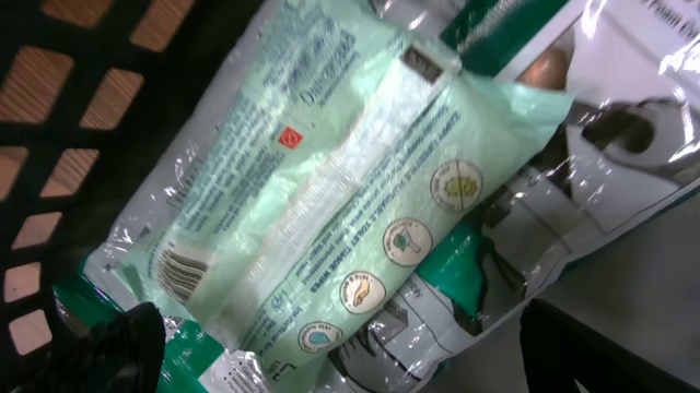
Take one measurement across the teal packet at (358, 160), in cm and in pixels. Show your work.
Real span ≈ 10.2 cm
Edges: (243, 348), (431, 44)
Span in the image = √((431 - 243)² + (348 - 44)²) = 357 px
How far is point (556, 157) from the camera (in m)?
0.097
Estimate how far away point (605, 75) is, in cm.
9.1
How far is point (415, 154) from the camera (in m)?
0.090
